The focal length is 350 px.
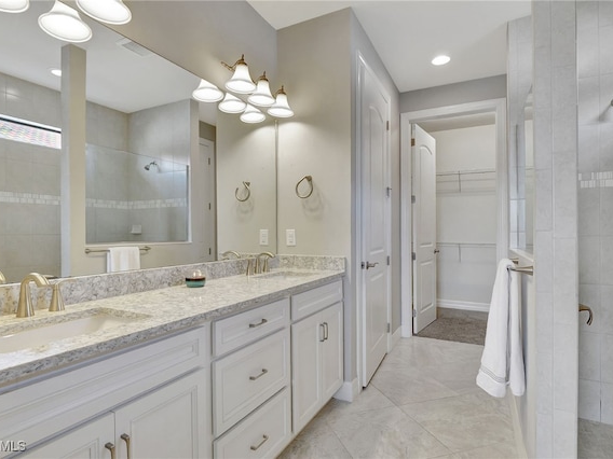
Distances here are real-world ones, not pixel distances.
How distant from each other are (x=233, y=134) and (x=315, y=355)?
148cm

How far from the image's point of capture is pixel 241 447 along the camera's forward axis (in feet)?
4.53

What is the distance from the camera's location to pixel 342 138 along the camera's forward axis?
7.83 feet

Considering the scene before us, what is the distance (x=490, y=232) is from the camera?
186 inches

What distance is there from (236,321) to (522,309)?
4.44ft

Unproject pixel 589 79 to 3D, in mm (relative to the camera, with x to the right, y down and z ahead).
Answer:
(1718, -914, 2188)

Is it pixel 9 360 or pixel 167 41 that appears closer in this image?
pixel 9 360

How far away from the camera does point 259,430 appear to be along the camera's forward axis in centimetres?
150

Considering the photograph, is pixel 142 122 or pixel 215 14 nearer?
pixel 142 122

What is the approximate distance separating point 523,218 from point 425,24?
5.07 ft

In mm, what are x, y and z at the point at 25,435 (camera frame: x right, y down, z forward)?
(-605, 444, 740)

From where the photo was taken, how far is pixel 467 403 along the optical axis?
237 centimetres

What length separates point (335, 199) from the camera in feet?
7.90

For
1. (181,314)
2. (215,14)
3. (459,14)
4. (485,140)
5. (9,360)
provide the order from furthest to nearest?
(485,140), (459,14), (215,14), (181,314), (9,360)

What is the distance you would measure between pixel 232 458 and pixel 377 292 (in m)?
1.82

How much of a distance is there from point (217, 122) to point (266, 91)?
15.1 inches

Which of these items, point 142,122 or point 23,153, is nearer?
point 23,153

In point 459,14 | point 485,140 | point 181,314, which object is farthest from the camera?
point 485,140

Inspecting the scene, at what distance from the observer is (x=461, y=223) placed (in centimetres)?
492

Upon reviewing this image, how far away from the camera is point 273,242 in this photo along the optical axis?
8.45 feet

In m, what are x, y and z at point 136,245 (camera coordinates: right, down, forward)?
(-0.79, 0.07, 1.62)

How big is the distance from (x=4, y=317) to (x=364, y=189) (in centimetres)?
206

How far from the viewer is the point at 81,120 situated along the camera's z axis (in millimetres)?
1381
